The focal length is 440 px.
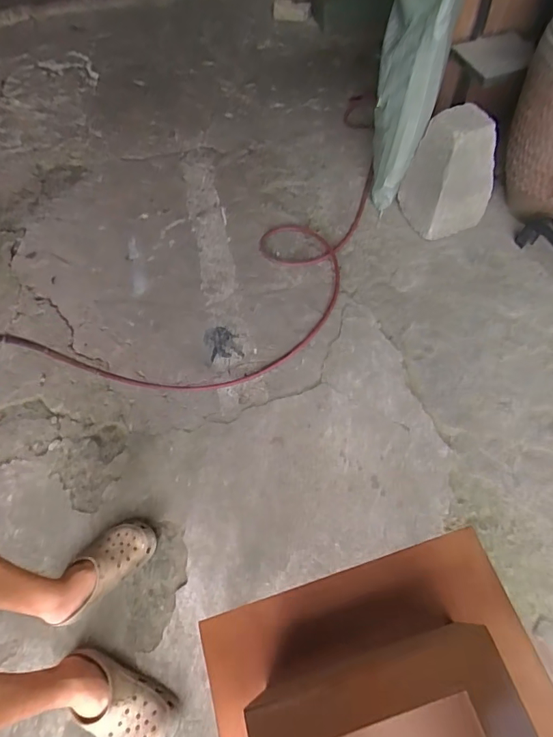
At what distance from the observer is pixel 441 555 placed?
503mm

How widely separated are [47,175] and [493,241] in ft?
5.190

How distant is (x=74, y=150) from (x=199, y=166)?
0.524 metres

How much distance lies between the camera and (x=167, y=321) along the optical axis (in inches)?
50.20

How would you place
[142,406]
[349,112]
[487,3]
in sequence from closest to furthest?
[142,406] → [487,3] → [349,112]

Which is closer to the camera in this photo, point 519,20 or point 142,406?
point 142,406

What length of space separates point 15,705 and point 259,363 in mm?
813

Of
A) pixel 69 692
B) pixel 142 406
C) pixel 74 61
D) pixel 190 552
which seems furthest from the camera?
pixel 74 61

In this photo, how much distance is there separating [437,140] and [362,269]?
38.6 centimetres

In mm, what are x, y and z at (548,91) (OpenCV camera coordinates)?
(623, -635, 1013)

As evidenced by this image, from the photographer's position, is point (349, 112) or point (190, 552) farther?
point (349, 112)

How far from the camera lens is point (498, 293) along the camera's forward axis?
1220 mm

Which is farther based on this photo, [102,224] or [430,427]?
[102,224]

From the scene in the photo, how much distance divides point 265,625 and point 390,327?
34.84 inches

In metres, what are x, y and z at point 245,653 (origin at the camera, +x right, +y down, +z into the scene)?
(-0.034, 0.313, 0.486)

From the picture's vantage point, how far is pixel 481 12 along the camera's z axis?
52.08 inches

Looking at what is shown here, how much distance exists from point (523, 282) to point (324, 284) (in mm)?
560

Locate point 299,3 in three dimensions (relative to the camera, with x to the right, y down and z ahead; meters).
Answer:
(0.106, -1.698, 2.055)

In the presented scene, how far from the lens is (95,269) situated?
4.580 ft

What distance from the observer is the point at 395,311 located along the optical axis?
123.1 cm

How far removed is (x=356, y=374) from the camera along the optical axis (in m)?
1.132

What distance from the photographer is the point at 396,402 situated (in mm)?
1097

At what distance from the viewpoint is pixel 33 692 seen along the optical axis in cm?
69.3
